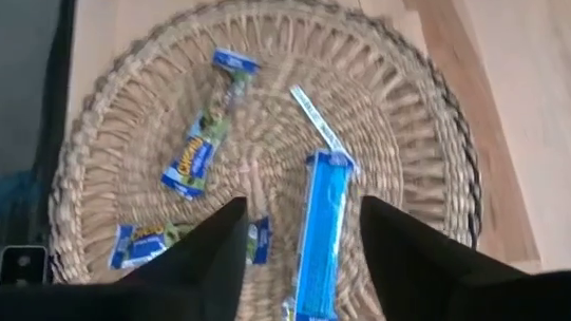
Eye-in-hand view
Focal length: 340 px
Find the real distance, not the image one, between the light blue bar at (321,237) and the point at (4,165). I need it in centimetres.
149.8
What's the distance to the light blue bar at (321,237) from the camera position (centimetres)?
26.4
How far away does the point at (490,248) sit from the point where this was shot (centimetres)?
27.3
